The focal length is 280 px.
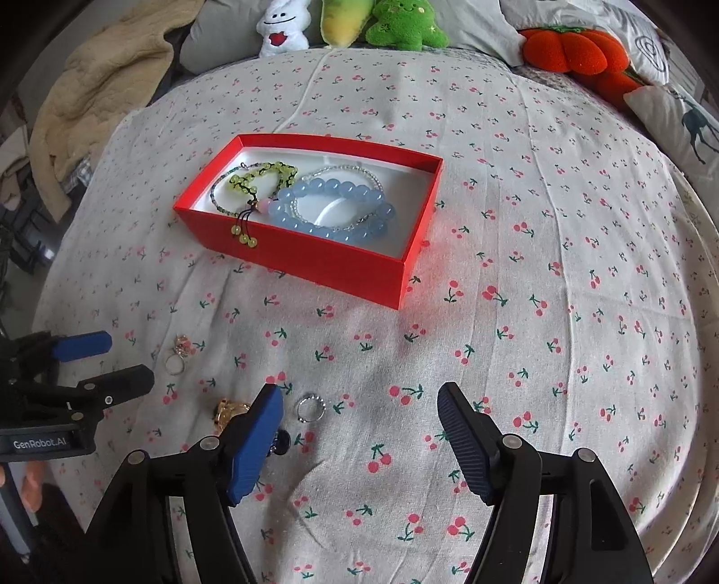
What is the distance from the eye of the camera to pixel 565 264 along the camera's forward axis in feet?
0.59

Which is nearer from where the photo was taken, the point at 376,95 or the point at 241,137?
the point at 241,137

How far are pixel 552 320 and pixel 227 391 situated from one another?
0.23m

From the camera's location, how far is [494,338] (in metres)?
0.16

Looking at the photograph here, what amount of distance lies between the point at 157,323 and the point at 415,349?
0.668 ft

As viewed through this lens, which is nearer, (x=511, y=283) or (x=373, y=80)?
(x=511, y=283)

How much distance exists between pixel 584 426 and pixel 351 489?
0.16 meters

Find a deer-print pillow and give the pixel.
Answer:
[683,126]

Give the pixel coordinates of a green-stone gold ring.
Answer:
[229,411]

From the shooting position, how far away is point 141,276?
8.01 inches

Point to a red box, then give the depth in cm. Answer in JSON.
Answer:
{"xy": [314, 260], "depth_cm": 16.2}

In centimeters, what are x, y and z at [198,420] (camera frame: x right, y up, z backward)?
(-11.2, -7.2, -15.8)

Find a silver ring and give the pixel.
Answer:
[310,408]

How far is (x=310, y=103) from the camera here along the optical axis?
0.28 metres

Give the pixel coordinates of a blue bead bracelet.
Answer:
(335, 210)

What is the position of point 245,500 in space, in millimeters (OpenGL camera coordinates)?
(-72, -115, -133)

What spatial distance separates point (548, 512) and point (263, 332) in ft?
0.75

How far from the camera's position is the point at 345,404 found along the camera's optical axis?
0.16 meters

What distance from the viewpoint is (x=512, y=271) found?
181 mm

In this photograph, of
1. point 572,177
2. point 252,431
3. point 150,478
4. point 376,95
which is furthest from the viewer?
point 376,95

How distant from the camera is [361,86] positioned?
0.27 m

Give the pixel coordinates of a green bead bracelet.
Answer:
[263, 178]

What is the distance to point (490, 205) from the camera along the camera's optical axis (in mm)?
205
